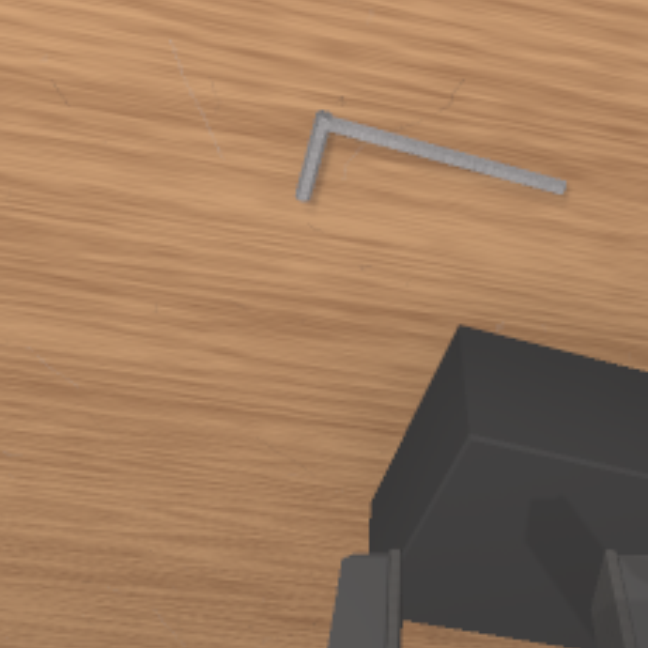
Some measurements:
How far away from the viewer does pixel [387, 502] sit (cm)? 22.0 cm
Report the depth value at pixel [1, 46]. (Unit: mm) 159 mm
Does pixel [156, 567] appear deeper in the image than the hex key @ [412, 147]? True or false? True
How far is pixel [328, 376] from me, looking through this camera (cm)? 20.9 cm
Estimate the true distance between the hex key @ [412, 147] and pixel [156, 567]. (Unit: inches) 6.7 in
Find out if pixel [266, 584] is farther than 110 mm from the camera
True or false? True
